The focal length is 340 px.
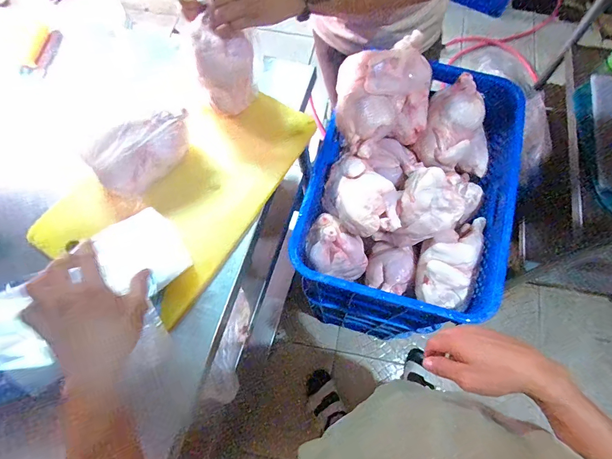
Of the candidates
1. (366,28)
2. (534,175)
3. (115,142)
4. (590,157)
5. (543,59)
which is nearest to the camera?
(115,142)

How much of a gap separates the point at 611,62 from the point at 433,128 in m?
1.12

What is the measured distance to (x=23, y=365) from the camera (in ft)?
1.41

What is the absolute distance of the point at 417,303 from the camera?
0.55 meters

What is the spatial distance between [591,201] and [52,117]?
140.7 cm

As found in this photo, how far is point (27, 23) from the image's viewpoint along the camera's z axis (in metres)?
0.81

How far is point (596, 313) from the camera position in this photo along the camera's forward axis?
133.8 centimetres

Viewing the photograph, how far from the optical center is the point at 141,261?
1.789 feet

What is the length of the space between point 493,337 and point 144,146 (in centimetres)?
55.7

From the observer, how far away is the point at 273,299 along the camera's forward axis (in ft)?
4.13

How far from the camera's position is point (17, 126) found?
73.4cm

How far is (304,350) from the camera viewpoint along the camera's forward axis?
137.3cm

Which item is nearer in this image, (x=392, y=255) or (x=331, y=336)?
(x=392, y=255)

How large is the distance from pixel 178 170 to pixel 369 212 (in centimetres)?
35.3

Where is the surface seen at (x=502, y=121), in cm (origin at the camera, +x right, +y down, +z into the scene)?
(41.2, -22.6, 68.8)

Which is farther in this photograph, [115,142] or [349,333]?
[349,333]

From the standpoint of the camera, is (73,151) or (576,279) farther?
(576,279)

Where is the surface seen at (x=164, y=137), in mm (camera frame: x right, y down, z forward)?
(-221, -145, 564)

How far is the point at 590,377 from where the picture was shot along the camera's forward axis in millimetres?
1430

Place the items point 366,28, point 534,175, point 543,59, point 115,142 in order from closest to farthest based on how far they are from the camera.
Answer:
point 115,142, point 366,28, point 534,175, point 543,59

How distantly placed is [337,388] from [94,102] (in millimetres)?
1191

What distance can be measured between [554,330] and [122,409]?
169.0cm

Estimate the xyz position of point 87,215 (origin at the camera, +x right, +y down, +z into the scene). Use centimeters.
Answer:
(-37.9, -2.5, 63.7)
